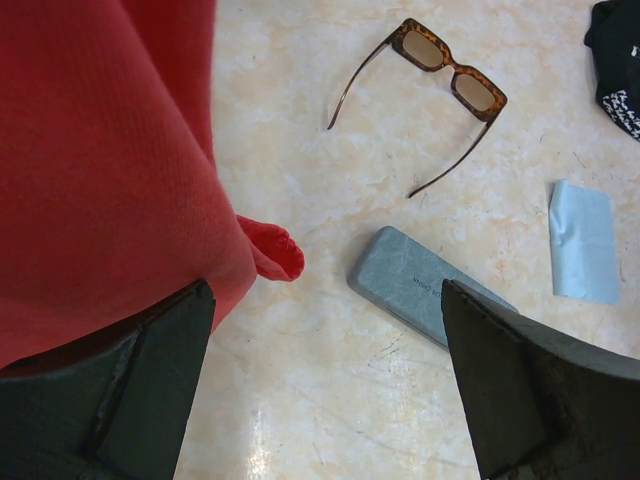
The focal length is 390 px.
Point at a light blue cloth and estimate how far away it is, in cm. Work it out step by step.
Position in the image: (581, 219)
Edges: (579, 187), (587, 299)
Size in the image = sqrt((587 - 579)**2 + (299 - 187)**2) = 112 px
True size ~ 13.6 cm
Depth = focal length * true size / size in the image = 390 * 13.6 / 112 = 47.4 cm
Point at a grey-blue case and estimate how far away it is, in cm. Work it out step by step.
Position in the image: (398, 274)
Edges: (411, 325), (450, 264)
Size in the image = sqrt((450 - 411)**2 + (325 - 264)**2) = 72 px
True size ~ 6.9 cm
Depth = focal length * true size / size in the image = 390 * 6.9 / 72 = 37.4 cm
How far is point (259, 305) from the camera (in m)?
0.355
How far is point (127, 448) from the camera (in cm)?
8.7
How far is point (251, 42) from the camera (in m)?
0.418
